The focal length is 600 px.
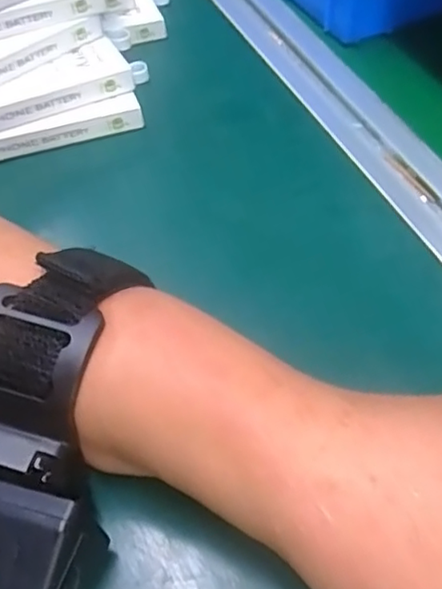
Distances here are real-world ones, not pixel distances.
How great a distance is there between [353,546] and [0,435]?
107 mm

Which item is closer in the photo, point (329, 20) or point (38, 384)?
point (38, 384)

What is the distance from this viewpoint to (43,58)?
0.311 metres

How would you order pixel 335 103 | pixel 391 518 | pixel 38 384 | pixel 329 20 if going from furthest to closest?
pixel 329 20 > pixel 335 103 > pixel 38 384 > pixel 391 518

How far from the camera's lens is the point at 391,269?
26.8 centimetres

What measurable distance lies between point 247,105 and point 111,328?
0.202 metres

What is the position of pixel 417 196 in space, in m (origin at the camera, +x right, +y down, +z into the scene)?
(0.100, -0.049, 0.297)

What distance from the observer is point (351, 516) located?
5.78 inches

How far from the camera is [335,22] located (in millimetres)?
373

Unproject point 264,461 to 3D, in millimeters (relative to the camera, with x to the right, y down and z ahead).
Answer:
(12, 43, 158)

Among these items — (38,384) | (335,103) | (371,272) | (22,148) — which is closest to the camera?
(38,384)

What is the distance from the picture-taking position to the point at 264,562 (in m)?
0.194

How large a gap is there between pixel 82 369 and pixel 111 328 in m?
0.014

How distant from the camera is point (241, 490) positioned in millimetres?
159

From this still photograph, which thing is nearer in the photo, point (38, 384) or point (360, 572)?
point (360, 572)

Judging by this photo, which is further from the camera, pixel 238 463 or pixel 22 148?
pixel 22 148

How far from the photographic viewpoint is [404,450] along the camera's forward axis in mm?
150

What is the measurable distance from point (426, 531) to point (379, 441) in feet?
0.075

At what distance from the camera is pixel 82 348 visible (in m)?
0.174

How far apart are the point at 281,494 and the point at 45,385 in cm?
7.1

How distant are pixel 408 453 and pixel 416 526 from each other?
1.7cm

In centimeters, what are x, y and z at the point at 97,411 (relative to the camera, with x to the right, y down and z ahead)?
(-3.4, 3.3, 17.2)

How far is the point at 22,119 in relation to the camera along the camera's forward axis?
304mm
